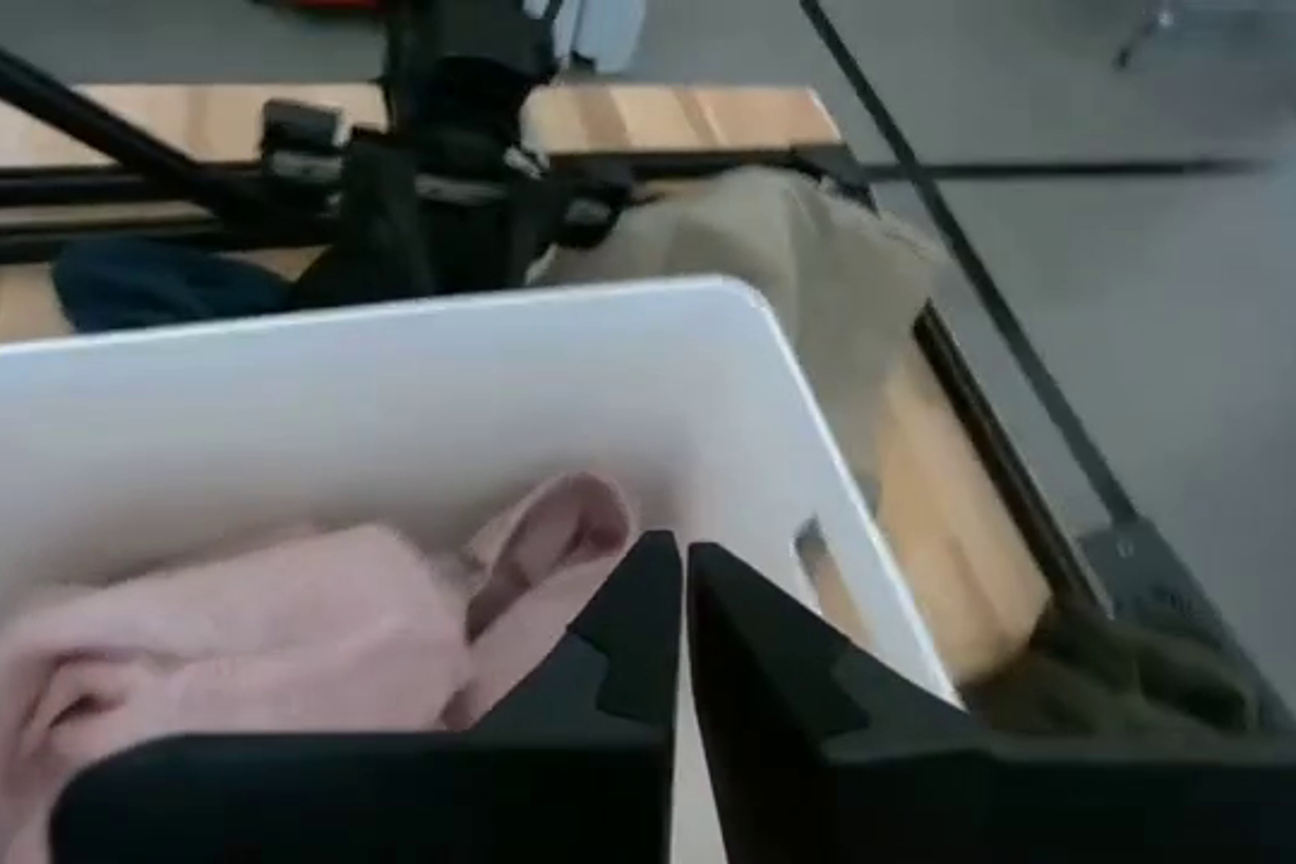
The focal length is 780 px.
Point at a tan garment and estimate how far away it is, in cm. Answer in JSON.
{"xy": [838, 262], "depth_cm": 52.6}
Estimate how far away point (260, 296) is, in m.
0.511
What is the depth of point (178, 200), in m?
0.566
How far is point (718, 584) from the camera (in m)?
0.088
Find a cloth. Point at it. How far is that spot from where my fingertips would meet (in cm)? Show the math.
Where the fingertips would meet: pixel (684, 570), depth ≈ 10.9 cm
Cloth: pixel (130, 284), depth ≈ 49.9 cm
Ahead = object depth - fingertip depth = 49.9 - 10.9 = 39.0 cm
Right of the fingertips ≈ -32.0 cm
Down from the fingertips ≈ -11.8 cm
Total distance = √(ahead² + right² + down²) = √(39.0² + (-32.0)² + (-11.8)²) = 51.8 cm
